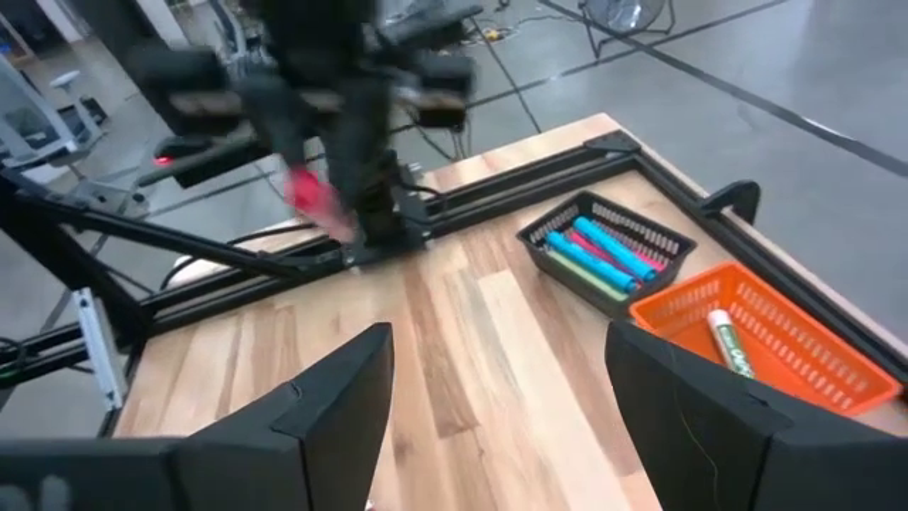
[INFO] camera-to-orange basket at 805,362 distance: 37.0 cm
[INFO] camera-to-green marker at 720,320 distance: 42.3 cm
[INFO] camera-to-light blue marker at 622,254 distance: 49.0 cm
[INFO] the light blue marker at 622,254 horizontal offset from tool tip: 16.7 cm to the right
[INFO] required lateral move for the orange basket: Right
